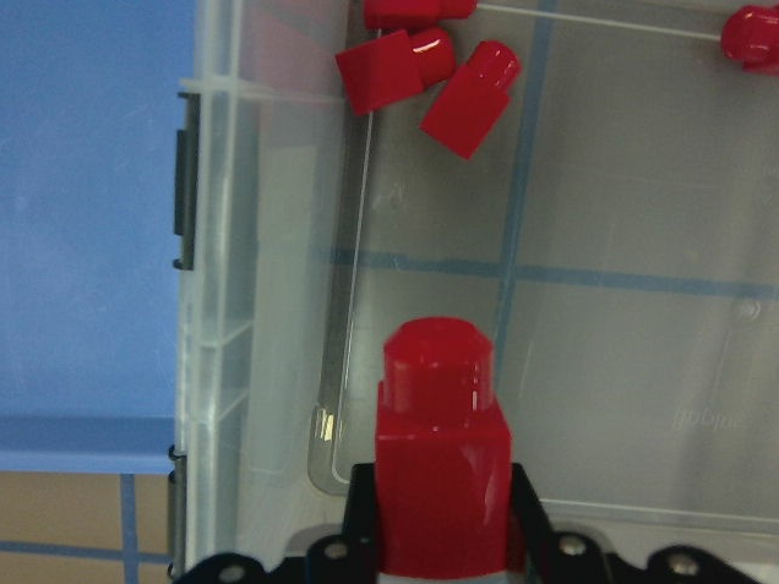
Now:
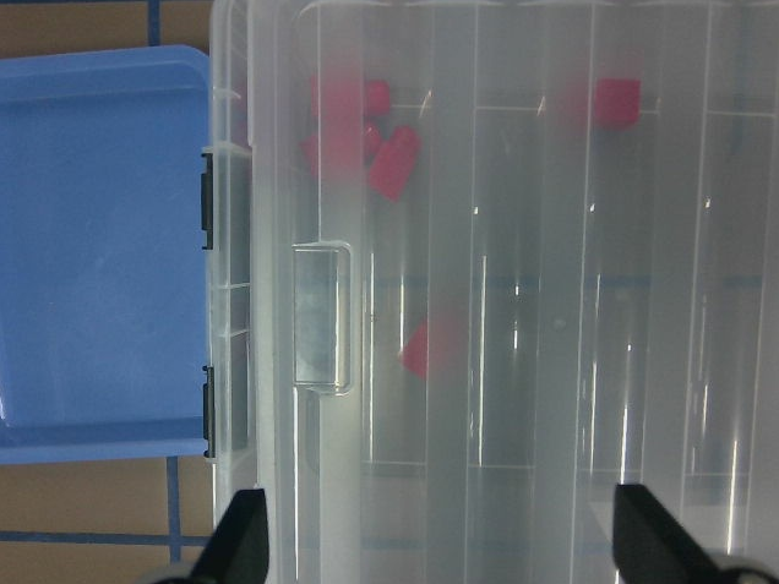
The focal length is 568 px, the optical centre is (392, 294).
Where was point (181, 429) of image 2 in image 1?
[139, 440]
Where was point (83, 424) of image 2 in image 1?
[6, 415]
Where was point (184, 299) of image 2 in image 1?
[146, 265]
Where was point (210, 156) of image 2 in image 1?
[195, 98]
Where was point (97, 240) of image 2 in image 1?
[16, 169]
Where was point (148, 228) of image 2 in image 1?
[93, 158]
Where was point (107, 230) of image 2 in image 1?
[30, 155]
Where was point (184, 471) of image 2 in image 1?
[142, 488]
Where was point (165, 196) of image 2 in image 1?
[119, 112]
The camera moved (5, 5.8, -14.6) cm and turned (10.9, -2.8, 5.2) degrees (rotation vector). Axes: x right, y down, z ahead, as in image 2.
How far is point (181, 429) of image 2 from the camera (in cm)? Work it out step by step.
Match in image 1: (139, 440)
Lens distortion: small
Without the rotation = (139, 440) rotated by (-10.9, 2.8, -5.2) degrees = (174, 581)
Shift in y = 581 - 429 = 152 px
Pixels from centre = 581 - 294 = 287 px
Depth = (focal length * move down - pixels from centre * move ahead) / shift = (568 * 5.8 - 287 * (-14.6)) / 152 = (3294.4 - (-4190.2)) / 152 = 7484.6 / 152 = 49.2 cm
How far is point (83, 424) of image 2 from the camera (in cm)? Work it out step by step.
Match in image 1: (6, 415)
Lens distortion: small
Without the rotation = (6, 415) rotated by (-10.9, 2.8, -5.2) degrees = (39, 564)
Shift in y = 564 - 424 = 140 px
Pixels from centre = 564 - 294 = 270 px
Depth = (focal length * move down - pixels from centre * move ahead) / shift = (568 * 5.8 - 270 * (-14.6)) / 140 = (3294.4 - (-3942)) / 140 = 7236.4 / 140 = 51.7 cm
